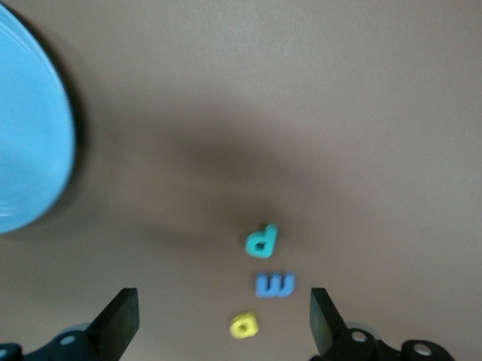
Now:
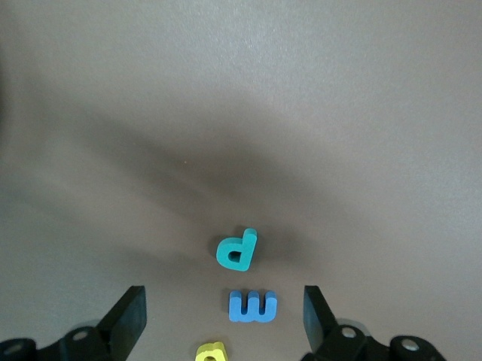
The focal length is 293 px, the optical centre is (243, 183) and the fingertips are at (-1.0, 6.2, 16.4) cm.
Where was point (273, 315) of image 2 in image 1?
[290, 291]
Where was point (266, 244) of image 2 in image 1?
[284, 234]
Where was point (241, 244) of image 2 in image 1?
[264, 237]
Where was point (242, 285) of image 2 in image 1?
[266, 268]
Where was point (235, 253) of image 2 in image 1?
[260, 244]
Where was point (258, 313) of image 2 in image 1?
[278, 290]
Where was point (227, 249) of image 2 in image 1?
[254, 242]
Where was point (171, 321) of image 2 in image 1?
[210, 298]
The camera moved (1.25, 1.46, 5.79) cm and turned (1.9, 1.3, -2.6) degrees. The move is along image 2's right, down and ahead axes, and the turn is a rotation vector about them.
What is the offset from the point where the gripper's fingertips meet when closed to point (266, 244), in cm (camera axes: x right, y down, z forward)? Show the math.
In image 1: (284, 234)
Lens distortion: small
Without the rotation = (284, 234) rotated by (-1.9, -1.3, 2.6) degrees = (275, 246)
Shift in x = 275 - 266 = 9 px, too small to triangulate
Estimated depth ≈ 21.4 cm
Right of the camera = (x - centre x) · depth / focal length = (266 - 243) · 21.4 / 293 = 1.7 cm
Down from the camera = (y - centre y) · depth / focal length = (244 - 183) · 21.4 / 293 = 4.5 cm
From the fingertips = (right, down, depth) - fingertips = (1.7, 4.5, 21.4) - (-1.0, 6.2, 16.4) = (2.7, -1.7, 5.0) cm
If I closed now, would that point be between the fingertips? no
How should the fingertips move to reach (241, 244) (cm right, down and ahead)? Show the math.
In image 1: (264, 237)
Lens distortion: small
Without the rotation = (264, 237) rotated by (-1.9, -1.3, 2.6) degrees = (255, 248)
Shift in x = 255 - 241 = 14 px
Pixels from centre = 255 - 243 = 12 px
Depth = (focal length · move right - pixels from centre · move ahead) / shift = (293 · 1.25 - 12 · 5.79) / 14 = (366.25 - 69.48) / 14 = 296.77 / 14 = 21.2 cm
Right of the camera = (x - centre x) · depth / focal length = (241 - 243) · 21.2 / 293 = -0.1 cm
Down from the camera = (y - centre y) · depth / focal length = (244 - 183) · 21.2 / 293 = 4.4 cm
From the fingertips = (right, down, depth) - fingertips = (-0.1, 4.4, 21.2) - (-1.0, 6.2, 16.4) = (0.9, -1.8, 4.8) cm
If I closed now, would that point be between the fingertips? no
